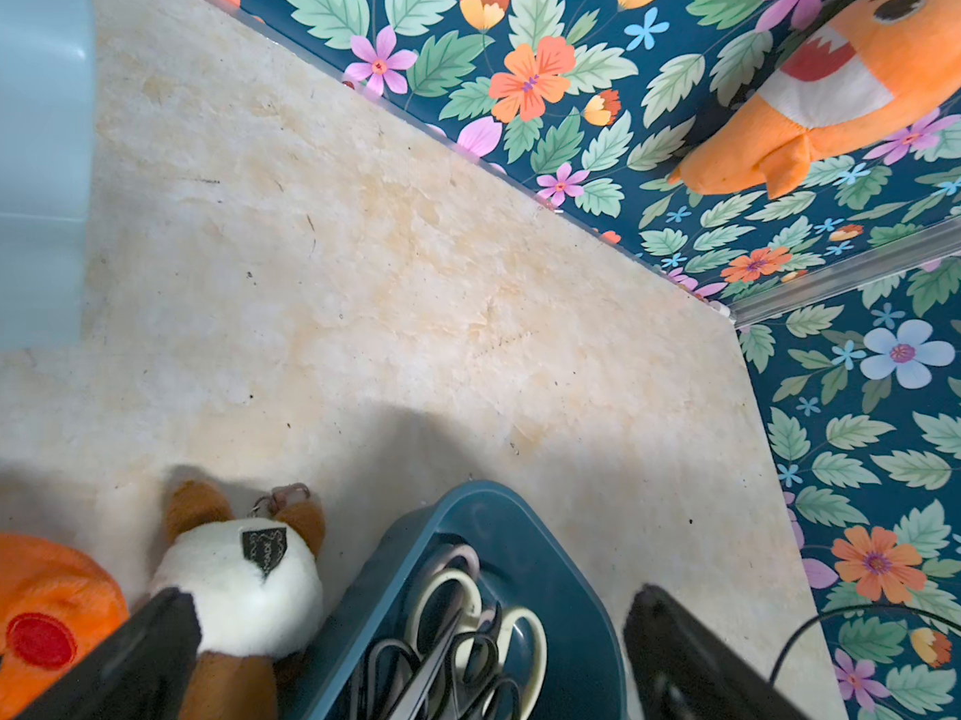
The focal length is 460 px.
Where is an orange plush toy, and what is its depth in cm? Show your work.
Position in the image: (889, 58)
Edges: (804, 42), (880, 139)
Size in pixels = sqrt((880 - 804)^2 + (139 - 42)^2) = 123 px
Real size: about 9.1 cm
Distance = focal length * real size / size in pixels = 460 * 9.1 / 123 = 34.0 cm
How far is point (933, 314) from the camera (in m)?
0.627
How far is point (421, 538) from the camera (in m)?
0.210
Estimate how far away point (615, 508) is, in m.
0.415
